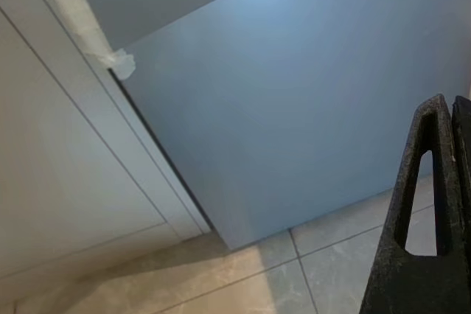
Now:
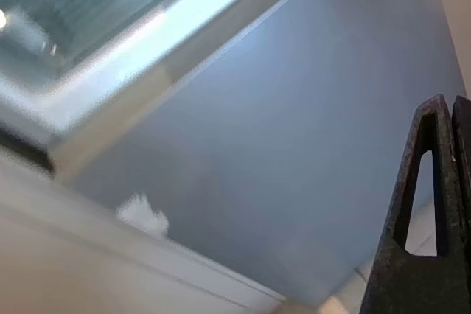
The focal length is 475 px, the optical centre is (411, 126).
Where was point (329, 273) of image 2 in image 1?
[263, 220]
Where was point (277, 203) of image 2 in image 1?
[246, 114]
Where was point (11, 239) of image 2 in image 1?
out of view
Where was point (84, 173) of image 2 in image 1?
out of view
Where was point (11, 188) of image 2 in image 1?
out of view
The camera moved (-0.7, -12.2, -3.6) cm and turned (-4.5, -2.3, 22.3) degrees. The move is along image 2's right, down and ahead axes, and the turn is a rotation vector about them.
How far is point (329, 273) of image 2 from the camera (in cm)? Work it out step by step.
In image 1: (263, 220)
Lens distortion: small
With the camera's turn undone = (263, 220) rotated by (4.5, 2.3, -22.3) degrees = (324, 226)
Parallax in y = 226 - 273 = -47 px
Pixels from centre = 226 - 126 = 100 px
Depth = (focal length * move down - pixels from centre * move ahead) / parallax = (475 * (-12.2) - 100 * (-3.6)) / (-47) = (-5795 - (-360)) / (-47) = -5435 / (-47) = 115.6 cm
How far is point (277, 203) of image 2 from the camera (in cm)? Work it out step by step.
In image 1: (246, 114)
Lens distortion: small
With the camera's turn undone = (246, 114) rotated by (4.5, 2.3, -22.3) degrees = (267, 137)
Parallax in y = 137 - 203 = -66 px
Pixels from centre = 137 - 126 = 11 px
Depth = (focal length * move down - pixels from centre * move ahead) / parallax = (475 * (-12.2) - 11 * (-3.6)) / (-66) = (-5795 - (-39.6)) / (-66) = -5755.4 / (-66) = 87.2 cm
